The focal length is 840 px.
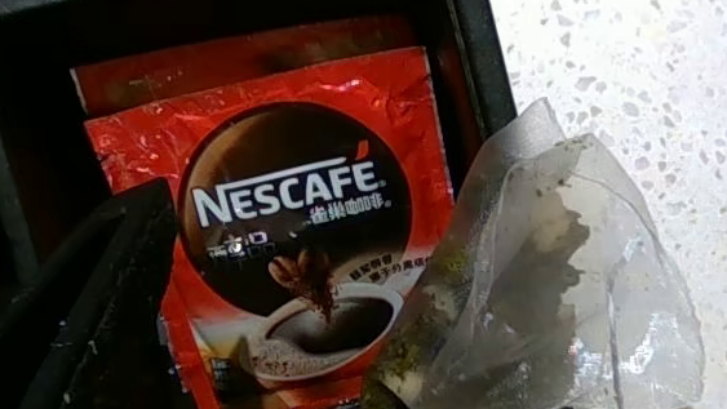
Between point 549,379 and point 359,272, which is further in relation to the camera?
point 359,272

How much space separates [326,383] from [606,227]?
0.079 metres

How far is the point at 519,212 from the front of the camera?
124 mm

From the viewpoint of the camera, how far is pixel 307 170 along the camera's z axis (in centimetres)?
16.3

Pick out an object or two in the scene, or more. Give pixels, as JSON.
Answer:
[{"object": "translucent greyish mesh tea bag", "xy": [548, 306]}]

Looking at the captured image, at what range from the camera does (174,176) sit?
0.164 meters

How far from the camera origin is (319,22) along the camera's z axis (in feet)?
0.532

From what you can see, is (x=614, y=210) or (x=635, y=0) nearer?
(x=614, y=210)

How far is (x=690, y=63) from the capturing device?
8.79 inches

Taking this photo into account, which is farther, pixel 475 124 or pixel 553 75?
pixel 553 75

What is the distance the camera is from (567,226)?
124 millimetres

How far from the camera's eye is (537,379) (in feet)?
0.410

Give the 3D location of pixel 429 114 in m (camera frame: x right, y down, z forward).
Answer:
(0.013, -0.017, 0.161)

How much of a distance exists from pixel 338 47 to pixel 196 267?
5.1cm

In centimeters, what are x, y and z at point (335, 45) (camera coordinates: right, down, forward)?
(-0.5, -3.0, 16.3)

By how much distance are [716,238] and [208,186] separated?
13.0 centimetres

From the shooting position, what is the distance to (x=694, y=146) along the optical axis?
8.57 inches

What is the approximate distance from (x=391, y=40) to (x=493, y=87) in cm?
2.9
